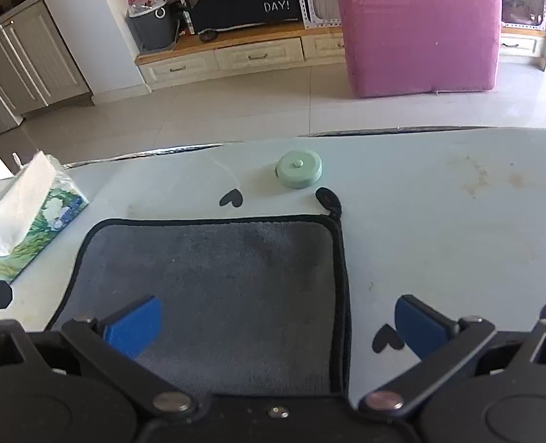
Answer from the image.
how far is point <490, 419> from the table near <491, 212> in real life
In inches, please. Digits only. Answer: 13.3
Quick one: depth of point <490, 419>? In inches, please. Digits only. Answer: 1.8
From this vantage point, how far off is the table near <491, 212>? In inches, please. Digits only. Answer: 12.7
Which is closest to the camera between point <310, 84> and point <429, 114>? Answer: point <429, 114>
